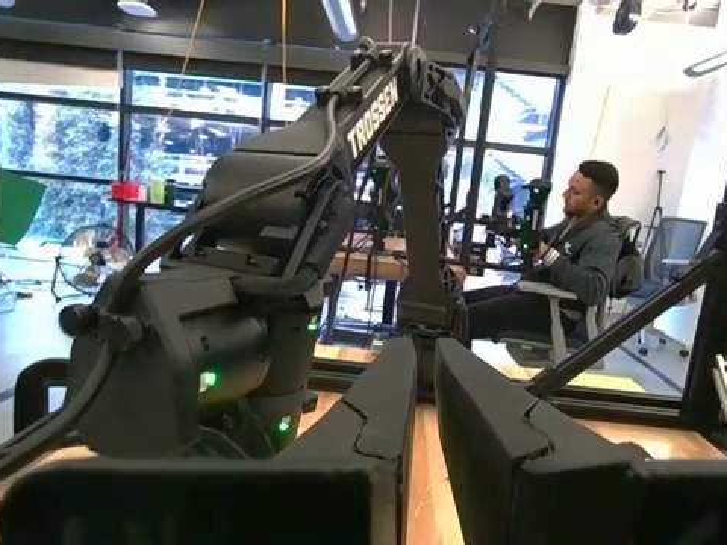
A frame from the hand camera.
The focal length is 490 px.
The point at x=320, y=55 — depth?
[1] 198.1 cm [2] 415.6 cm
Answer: 2
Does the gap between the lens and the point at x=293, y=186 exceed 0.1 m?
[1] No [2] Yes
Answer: 2
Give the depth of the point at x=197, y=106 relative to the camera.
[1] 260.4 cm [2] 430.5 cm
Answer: 2
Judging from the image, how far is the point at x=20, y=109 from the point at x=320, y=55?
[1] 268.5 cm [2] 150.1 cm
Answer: 1
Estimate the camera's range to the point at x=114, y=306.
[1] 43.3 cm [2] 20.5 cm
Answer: 2
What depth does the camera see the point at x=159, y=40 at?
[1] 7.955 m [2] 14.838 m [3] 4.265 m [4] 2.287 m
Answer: 3
